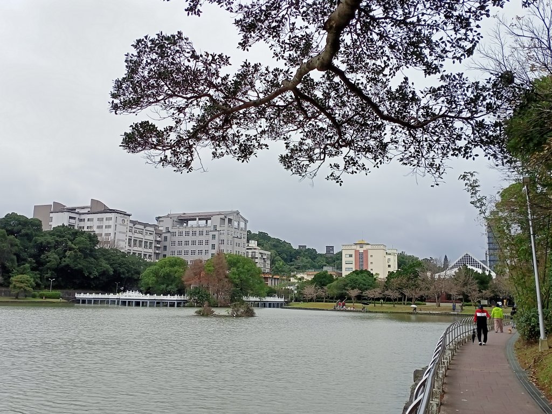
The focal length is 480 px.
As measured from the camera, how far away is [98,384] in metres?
9.24

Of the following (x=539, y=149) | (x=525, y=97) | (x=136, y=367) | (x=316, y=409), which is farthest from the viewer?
(x=136, y=367)

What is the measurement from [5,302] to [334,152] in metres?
45.7

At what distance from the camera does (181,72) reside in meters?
5.52

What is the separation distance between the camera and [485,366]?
930cm

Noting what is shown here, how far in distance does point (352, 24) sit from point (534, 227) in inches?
228

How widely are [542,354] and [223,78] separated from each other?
8.15 meters

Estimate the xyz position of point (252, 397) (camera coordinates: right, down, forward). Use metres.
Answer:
(-0.44, 3.46, 8.69)

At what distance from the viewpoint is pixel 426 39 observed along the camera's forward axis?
210 inches

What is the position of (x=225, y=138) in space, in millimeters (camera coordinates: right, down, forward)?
(-674, -911, 6371)

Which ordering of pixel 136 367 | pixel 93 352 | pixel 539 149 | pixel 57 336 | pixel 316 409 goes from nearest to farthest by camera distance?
pixel 539 149 → pixel 316 409 → pixel 136 367 → pixel 93 352 → pixel 57 336

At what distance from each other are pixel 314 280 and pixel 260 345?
4901 cm

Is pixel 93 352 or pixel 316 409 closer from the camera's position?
pixel 316 409

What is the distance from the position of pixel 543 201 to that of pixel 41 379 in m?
9.80

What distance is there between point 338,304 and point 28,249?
115ft

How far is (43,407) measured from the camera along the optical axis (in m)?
7.59

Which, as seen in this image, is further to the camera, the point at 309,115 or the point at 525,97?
the point at 309,115

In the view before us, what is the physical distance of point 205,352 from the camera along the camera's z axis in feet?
46.5

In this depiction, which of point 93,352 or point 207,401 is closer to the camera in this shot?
point 207,401

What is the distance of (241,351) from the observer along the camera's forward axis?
1469 centimetres

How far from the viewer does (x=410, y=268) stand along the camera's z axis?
52.6 meters

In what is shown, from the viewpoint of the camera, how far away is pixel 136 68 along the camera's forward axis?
5.46 metres

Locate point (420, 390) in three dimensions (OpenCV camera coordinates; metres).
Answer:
(1.38, 1.75, 4.55)
